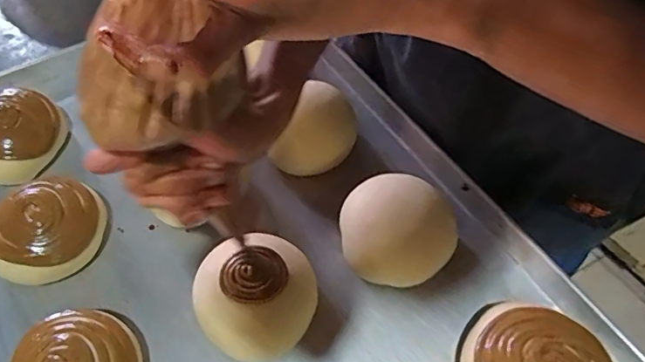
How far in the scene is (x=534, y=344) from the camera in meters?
0.357

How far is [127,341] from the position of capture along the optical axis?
339 millimetres

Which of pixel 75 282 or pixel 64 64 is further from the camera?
pixel 64 64

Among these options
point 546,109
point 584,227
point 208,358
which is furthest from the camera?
point 584,227

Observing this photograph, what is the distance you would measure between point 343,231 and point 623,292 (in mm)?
1164

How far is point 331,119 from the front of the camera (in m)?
0.475

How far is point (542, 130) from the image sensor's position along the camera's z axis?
1.421 ft

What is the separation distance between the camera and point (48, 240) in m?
0.362

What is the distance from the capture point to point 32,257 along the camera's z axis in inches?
14.22

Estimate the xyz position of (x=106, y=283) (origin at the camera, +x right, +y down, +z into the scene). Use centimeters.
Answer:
(-18.8, 8.9, 40.1)

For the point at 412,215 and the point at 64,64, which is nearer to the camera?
the point at 412,215

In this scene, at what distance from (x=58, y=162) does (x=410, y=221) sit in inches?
13.25

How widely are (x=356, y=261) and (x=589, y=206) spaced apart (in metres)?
0.202

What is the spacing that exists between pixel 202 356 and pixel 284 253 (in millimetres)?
105

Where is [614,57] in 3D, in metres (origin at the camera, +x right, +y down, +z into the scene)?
(0.116, -0.052, 0.231)

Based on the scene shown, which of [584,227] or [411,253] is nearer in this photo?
[411,253]

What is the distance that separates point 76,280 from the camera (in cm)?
39.7

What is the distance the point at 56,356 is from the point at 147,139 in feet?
0.628

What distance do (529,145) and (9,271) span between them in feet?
1.449

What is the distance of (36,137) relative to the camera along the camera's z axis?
0.422 meters

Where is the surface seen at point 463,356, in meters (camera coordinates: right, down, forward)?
(0.094, 0.124, 0.383)

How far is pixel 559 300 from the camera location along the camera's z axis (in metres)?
0.438

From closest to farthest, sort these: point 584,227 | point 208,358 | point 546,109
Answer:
1. point 208,358
2. point 546,109
3. point 584,227
